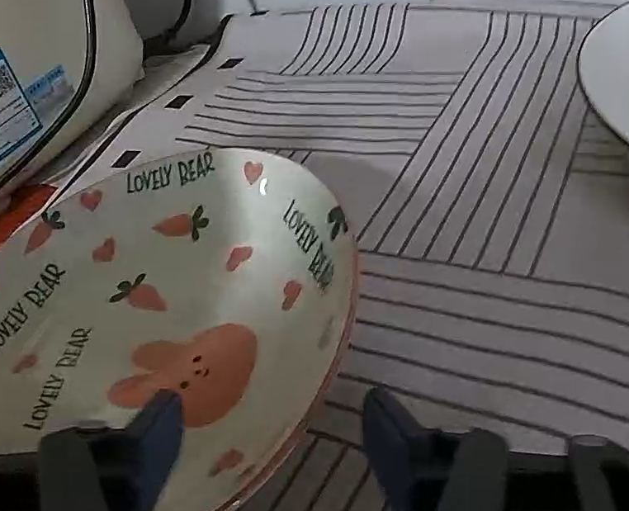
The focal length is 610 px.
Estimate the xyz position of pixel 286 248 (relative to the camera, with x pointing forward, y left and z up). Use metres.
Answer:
(0.220, 0.010, 0.003)

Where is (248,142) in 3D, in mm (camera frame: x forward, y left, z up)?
(329, 36, 62)

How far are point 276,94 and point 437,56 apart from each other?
97 mm

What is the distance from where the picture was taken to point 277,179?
0.761 ft

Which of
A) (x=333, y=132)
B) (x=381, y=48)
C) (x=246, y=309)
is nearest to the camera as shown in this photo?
(x=246, y=309)

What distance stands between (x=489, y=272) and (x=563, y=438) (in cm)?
6.9

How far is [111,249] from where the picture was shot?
26.7cm

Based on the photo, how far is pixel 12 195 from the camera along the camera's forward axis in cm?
39.0

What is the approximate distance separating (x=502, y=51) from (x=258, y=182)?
0.172 m

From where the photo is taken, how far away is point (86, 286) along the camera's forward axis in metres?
0.261

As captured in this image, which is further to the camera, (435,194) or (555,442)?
(435,194)

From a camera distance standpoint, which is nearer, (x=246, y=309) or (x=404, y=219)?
(x=246, y=309)

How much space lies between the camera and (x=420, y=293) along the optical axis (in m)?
0.207

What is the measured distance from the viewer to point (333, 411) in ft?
0.581

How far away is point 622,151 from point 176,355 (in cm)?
19.4

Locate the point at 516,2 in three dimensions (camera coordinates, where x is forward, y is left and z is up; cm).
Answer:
(35.8, -13.2, 16.2)

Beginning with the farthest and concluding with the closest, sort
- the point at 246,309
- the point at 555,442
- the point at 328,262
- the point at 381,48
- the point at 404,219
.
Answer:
the point at 381,48 > the point at 404,219 > the point at 246,309 > the point at 328,262 > the point at 555,442

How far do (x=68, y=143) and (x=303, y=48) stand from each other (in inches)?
6.90

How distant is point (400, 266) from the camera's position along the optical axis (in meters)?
0.220

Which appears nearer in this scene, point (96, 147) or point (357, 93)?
point (357, 93)

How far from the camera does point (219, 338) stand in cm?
21.5

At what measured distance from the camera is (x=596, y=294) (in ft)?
0.598

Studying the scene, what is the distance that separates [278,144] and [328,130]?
0.027 metres
